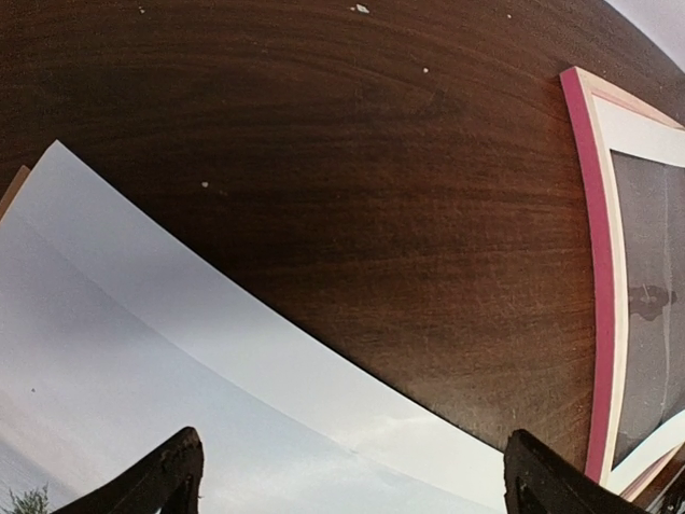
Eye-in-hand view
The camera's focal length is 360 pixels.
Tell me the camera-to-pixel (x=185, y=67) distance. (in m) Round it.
Approx. 0.15 meters
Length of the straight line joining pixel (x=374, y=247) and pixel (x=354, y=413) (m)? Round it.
Approx. 0.08 meters
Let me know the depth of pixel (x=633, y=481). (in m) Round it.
Approx. 0.26 meters
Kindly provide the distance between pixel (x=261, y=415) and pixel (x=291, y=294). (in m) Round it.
Approx. 0.06 meters
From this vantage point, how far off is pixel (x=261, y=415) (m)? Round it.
Approx. 0.15 meters
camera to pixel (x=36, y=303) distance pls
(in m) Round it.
Approx. 0.12 meters
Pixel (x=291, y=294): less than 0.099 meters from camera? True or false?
False
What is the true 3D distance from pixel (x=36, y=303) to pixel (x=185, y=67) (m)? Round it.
Approx. 0.13 meters
